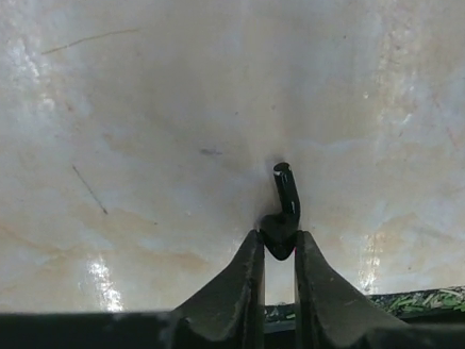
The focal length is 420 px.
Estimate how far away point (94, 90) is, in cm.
11.9
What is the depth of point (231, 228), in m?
0.15
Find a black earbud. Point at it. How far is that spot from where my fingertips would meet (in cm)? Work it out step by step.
Where the fingertips would meet: pixel (281, 242), depth ≈ 14.9 cm
Black earbud: pixel (282, 212), depth ≈ 14.7 cm
Forward = object depth - fingertip depth = 14.7 - 14.9 = -0.2 cm
Right of the fingertips ≈ 0.0 cm
Down from the fingertips ≈ -1.1 cm
Straight-line distance = √(forward² + right² + down²) = √((-0.2)² + 0.0² + (-1.1)²) = 1.1 cm
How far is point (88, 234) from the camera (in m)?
0.14
